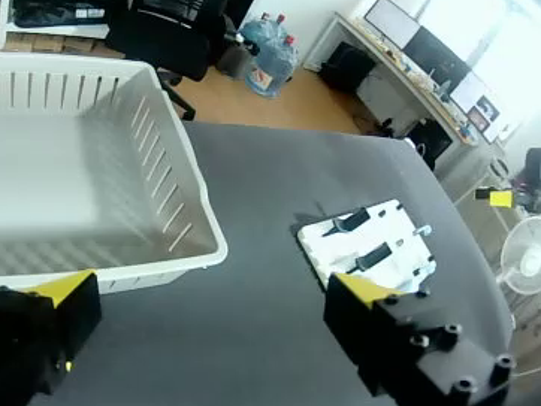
distance camera to the white slatted box at x=169, y=170: 276 mm
Distance (the white slatted box at x=169, y=170, the point at x=118, y=300): 126 mm
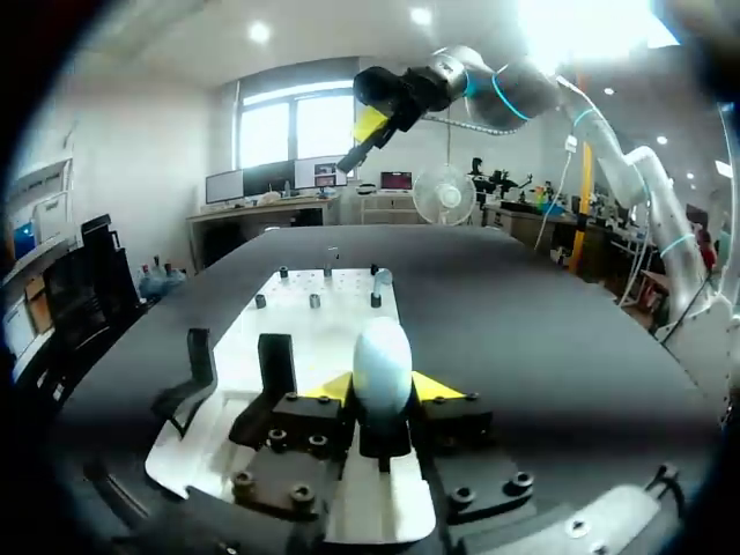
distance camera to the case at x=382, y=357: 76 mm
Distance (the point at x=572, y=285, the case at x=382, y=357): 375 mm
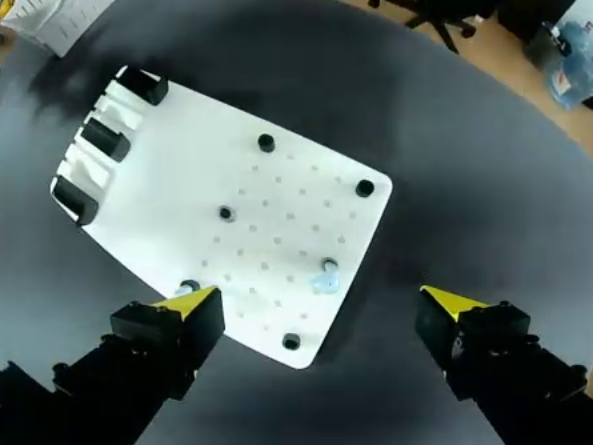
distance camera to the small pale-blue earbud at x=325, y=276: 187 mm
Distance (the point at x=424, y=212, the small pale-blue earbud at x=325, y=276): 94 mm
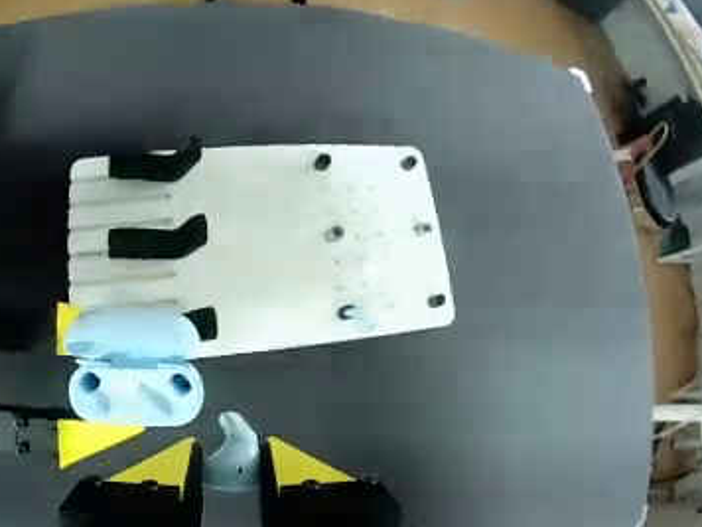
distance camera to the point at x=174, y=4: 339 mm
Distance (the point at x=391, y=364, the flat white board at x=288, y=229): 131 mm
